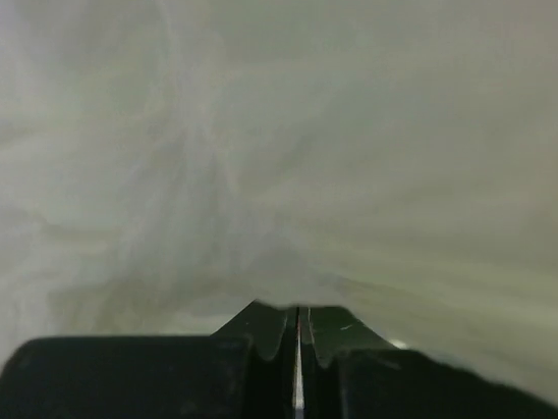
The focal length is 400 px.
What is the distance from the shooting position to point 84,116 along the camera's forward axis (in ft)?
0.567

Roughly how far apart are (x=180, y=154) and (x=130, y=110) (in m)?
0.029

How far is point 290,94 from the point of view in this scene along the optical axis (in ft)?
0.504

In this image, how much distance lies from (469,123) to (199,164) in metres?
0.108

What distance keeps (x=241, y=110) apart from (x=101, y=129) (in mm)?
62

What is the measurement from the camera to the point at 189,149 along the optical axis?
16.3cm

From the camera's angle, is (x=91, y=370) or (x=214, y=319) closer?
(x=91, y=370)

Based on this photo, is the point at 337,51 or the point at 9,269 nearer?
the point at 337,51

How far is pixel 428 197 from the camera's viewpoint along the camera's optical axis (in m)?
0.159

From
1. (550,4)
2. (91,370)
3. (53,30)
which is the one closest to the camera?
(91,370)

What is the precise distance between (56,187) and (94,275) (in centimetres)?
4.1

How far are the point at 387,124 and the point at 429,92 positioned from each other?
0.020 meters

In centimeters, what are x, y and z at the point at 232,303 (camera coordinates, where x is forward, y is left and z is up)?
(16.9, 2.0, -4.0)

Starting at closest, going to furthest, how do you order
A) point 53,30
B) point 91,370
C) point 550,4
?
point 91,370 → point 550,4 → point 53,30

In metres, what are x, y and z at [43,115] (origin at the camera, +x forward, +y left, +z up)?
(0.175, 0.101, 0.040)

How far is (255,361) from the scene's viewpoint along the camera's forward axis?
0.131ft

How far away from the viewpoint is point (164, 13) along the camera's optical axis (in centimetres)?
16.3

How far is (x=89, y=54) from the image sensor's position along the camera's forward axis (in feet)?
0.563

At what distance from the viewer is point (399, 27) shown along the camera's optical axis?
0.482 feet

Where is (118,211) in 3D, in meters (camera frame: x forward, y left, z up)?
(0.173, 0.068, -0.001)

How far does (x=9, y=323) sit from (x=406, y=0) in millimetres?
210

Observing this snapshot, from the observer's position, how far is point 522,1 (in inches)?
5.51

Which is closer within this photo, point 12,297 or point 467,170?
point 467,170
